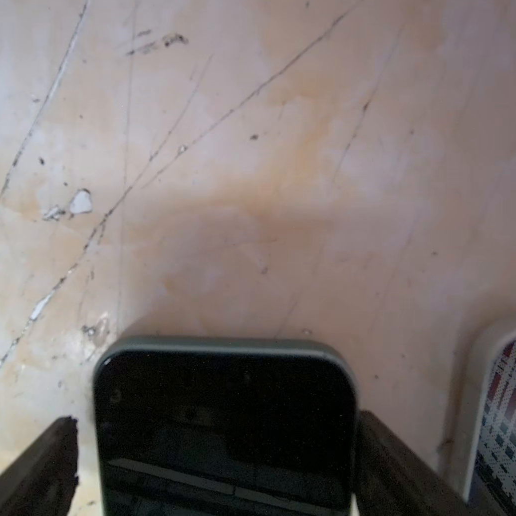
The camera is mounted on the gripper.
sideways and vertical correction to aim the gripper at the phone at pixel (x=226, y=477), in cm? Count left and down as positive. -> (-0.4, +0.7)
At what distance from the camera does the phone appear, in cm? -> 9.4
